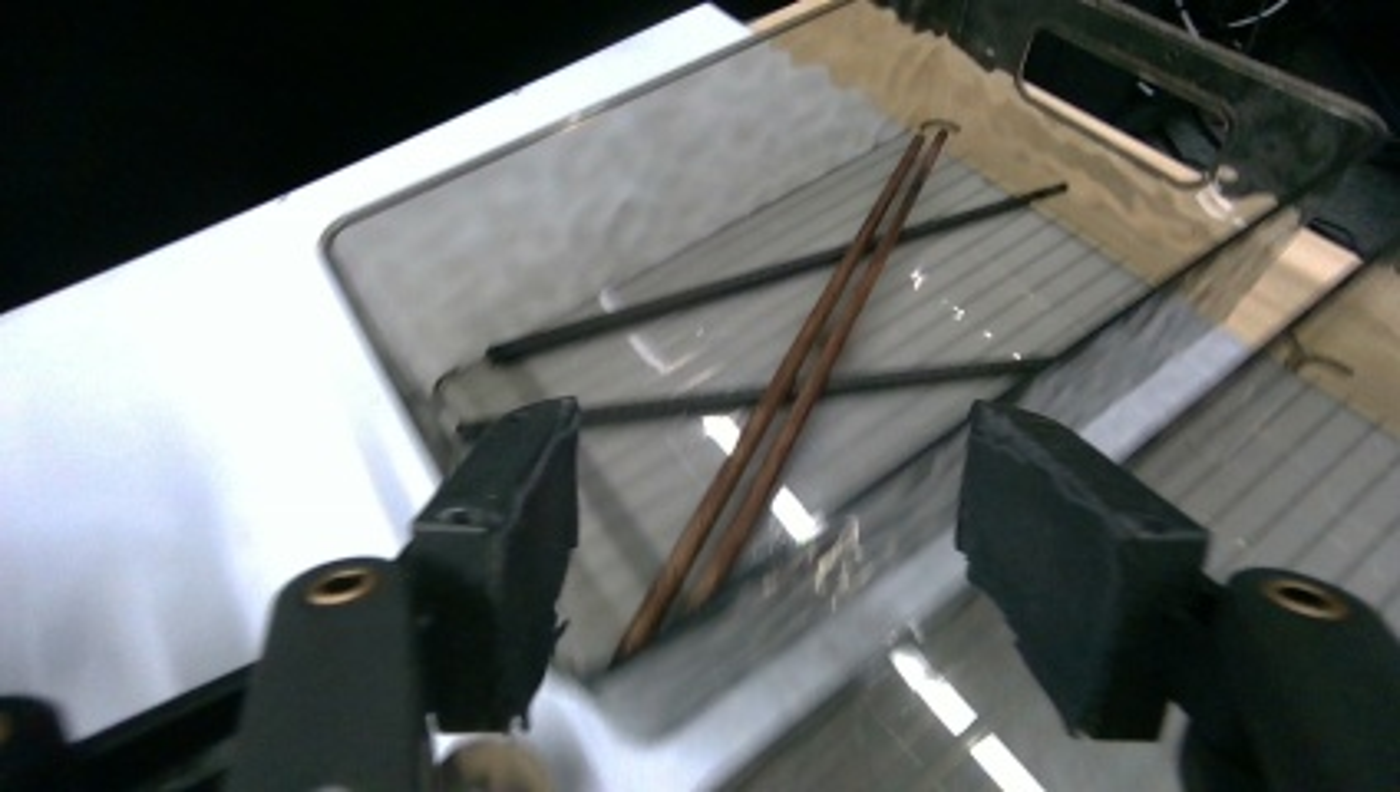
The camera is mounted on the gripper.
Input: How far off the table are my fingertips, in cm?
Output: 11 centimeters
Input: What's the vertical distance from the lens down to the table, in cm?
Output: 21 centimeters
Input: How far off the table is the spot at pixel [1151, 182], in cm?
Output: 2 centimeters
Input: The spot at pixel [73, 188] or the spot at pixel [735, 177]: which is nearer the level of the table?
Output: the spot at pixel [73, 188]
